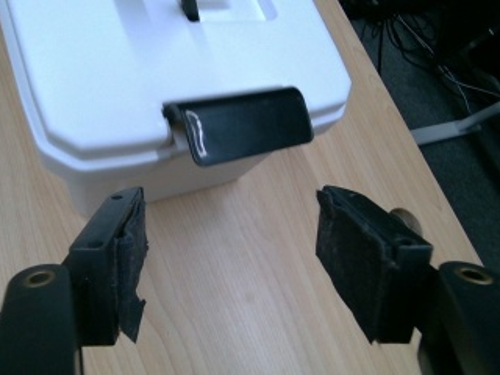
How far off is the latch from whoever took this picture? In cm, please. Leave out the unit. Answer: 15.7
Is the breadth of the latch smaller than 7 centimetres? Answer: yes
